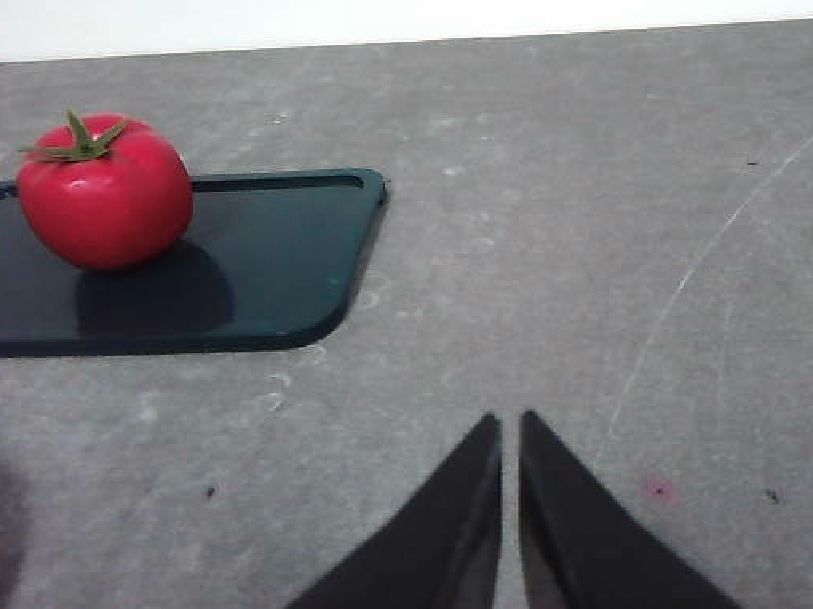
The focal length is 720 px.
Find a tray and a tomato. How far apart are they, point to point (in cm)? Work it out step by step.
Tray: at (261, 272), depth ≈ 36.5 cm
Tomato: at (104, 186), depth ≈ 34.0 cm
Gap across the image ≈ 7.6 cm
Depth gap = 36.5 - 34.0 = 2.5 cm
Total distance = √(gap across the image² + depth gap²) = √(7.6² + 2.5²) = 8.0 cm
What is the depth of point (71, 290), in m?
0.361
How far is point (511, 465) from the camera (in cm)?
25.9
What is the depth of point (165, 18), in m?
0.671
